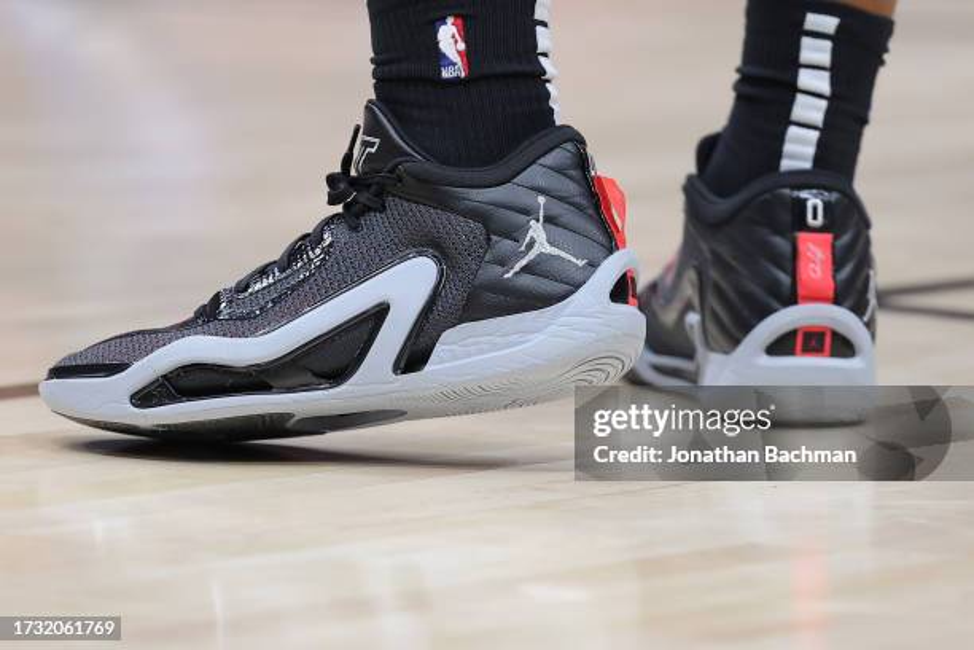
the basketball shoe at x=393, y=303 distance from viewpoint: 6 ft.
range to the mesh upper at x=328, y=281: 6 ft.
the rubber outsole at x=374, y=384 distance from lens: 6 ft.
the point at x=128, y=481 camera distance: 5 ft.
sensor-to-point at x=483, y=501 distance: 5 ft.
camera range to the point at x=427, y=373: 6 ft.
